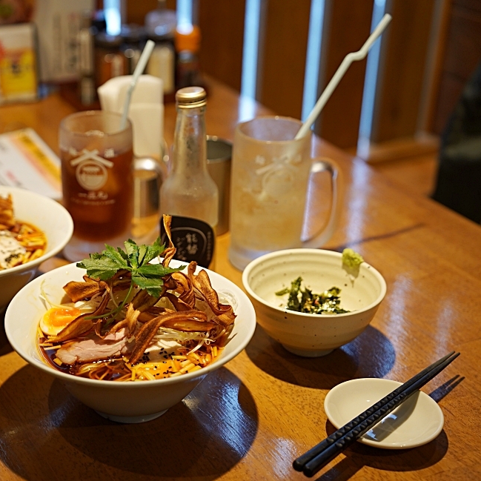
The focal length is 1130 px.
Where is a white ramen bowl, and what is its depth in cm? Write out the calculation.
Location: (118, 392)
Edge pixels: (7, 334), (225, 363)
Size in the image = √((225 - 7)² + (363 - 334)²) = 220 px
Actual size ≈ 17.5 cm
Depth = focal length × actual size / size in the image = 1130 × 17.5 / 220 = 89.9 cm
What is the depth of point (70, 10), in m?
1.659
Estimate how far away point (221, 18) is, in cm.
192.0
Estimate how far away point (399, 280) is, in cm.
112.0
